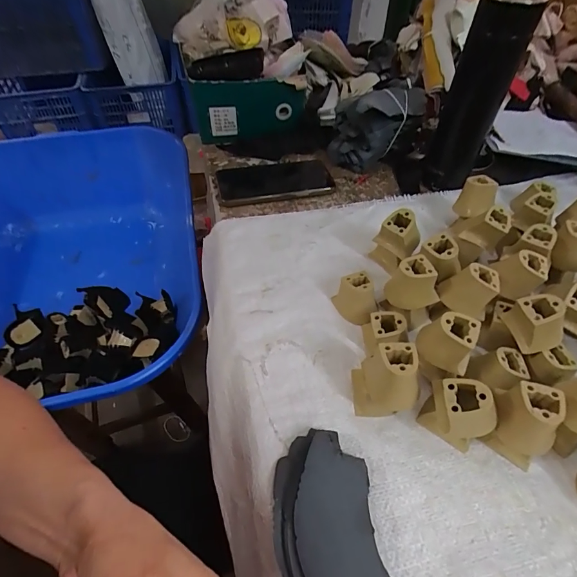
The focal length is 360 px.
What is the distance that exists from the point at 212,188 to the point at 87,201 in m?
0.46

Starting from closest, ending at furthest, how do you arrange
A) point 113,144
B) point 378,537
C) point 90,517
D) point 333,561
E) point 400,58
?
point 90,517
point 333,561
point 378,537
point 400,58
point 113,144

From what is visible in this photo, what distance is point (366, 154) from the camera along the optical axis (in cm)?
54.2

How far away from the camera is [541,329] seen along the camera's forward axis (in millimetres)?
310

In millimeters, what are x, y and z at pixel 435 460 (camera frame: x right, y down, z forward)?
(120, 141, 297)

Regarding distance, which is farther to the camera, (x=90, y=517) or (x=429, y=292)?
(x=429, y=292)

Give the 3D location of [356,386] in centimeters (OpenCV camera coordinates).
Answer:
(6.3, 9.1, 33.6)

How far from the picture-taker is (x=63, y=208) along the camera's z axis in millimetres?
818

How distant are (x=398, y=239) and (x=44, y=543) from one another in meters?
0.37

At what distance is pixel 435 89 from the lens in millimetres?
574

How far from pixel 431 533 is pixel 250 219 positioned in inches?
14.64

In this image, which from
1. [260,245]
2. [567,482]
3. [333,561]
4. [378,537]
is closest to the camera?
[333,561]

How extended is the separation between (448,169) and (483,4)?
0.18 m

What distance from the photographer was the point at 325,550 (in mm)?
241

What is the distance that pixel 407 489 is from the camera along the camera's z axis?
0.28 meters

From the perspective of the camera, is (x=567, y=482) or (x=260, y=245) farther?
(x=260, y=245)

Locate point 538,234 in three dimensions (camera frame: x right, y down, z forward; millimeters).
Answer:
(260, -57, 378)

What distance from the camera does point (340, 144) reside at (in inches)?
21.20

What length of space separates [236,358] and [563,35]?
2.540ft

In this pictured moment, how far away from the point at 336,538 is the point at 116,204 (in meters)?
0.81

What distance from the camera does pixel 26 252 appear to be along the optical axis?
31.30 inches

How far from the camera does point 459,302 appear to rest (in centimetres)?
34.6

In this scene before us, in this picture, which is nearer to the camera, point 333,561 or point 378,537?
point 333,561
